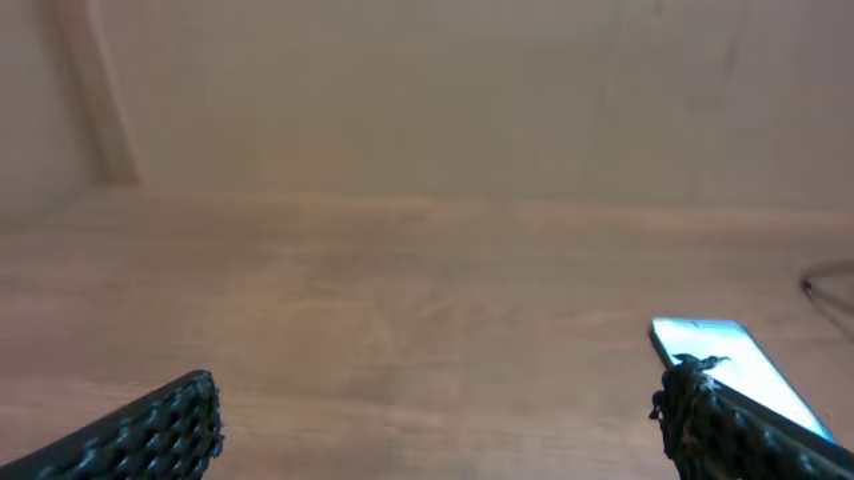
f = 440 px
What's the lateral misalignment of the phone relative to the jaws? Right by 22.2 centimetres.
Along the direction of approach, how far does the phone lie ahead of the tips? Approx. 20.9 centimetres.
